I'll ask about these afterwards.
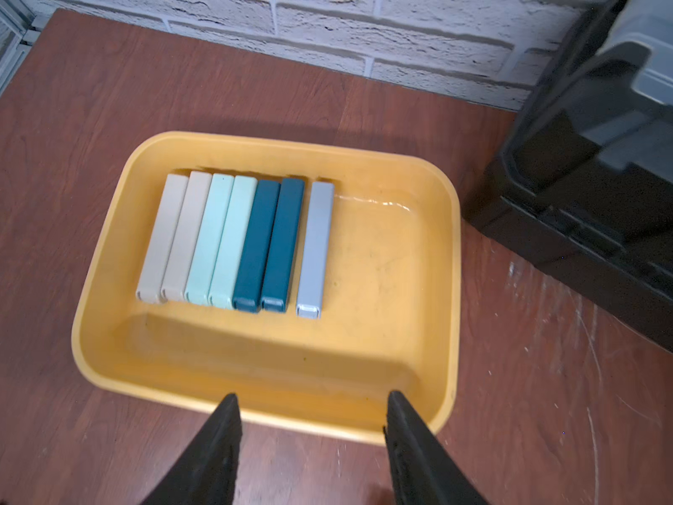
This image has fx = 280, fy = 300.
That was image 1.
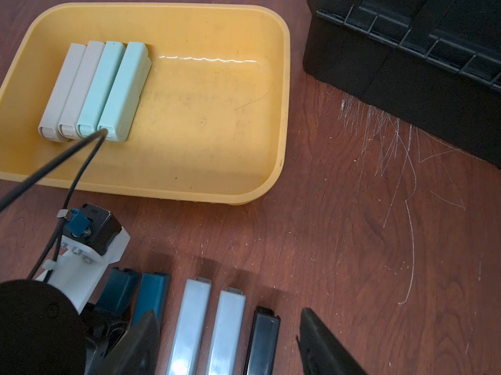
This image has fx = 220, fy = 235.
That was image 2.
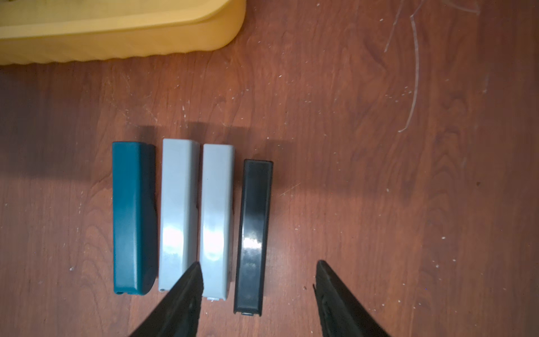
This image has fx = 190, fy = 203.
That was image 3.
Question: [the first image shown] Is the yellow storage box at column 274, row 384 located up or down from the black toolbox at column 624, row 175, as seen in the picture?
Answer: Down

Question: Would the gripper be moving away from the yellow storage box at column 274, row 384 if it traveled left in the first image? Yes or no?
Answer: No

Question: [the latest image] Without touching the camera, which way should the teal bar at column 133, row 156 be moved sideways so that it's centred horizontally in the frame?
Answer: Right

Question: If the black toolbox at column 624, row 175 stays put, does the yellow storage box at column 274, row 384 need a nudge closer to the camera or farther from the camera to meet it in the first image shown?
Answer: Closer

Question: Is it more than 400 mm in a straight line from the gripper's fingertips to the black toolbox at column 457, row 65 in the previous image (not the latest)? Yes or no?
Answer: No

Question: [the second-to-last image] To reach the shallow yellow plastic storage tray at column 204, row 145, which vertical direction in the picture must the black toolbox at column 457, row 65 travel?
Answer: Down

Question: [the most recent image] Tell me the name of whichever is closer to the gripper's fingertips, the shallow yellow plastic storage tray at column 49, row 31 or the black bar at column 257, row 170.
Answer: The black bar

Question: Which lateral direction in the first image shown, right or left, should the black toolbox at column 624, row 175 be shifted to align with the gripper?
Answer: Left

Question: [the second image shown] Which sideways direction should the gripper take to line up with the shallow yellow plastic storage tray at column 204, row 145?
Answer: Left

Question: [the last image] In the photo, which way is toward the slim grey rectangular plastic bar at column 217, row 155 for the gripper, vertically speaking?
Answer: Up

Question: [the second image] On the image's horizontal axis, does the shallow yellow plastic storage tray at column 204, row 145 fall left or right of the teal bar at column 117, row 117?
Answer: Right

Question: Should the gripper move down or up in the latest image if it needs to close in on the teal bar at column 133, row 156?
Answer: Up

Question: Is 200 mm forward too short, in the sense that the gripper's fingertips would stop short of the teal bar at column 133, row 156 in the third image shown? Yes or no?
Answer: No

